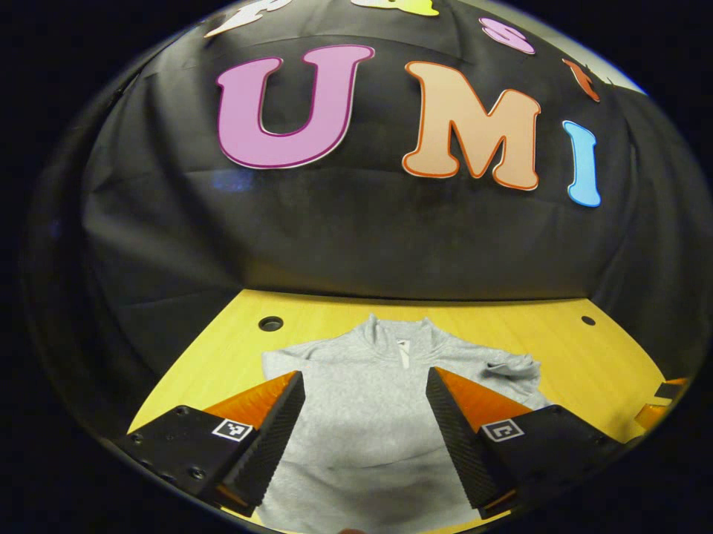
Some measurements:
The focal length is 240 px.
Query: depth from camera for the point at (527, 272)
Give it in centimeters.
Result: 48.0
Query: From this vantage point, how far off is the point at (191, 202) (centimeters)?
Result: 42.4
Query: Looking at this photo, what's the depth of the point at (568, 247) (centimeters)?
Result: 42.9
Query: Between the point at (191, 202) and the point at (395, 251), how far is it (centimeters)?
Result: 48.1
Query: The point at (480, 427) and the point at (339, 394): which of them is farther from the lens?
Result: point at (339, 394)
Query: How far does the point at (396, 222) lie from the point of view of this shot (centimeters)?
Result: 47.4
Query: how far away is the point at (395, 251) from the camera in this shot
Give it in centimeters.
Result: 50.5
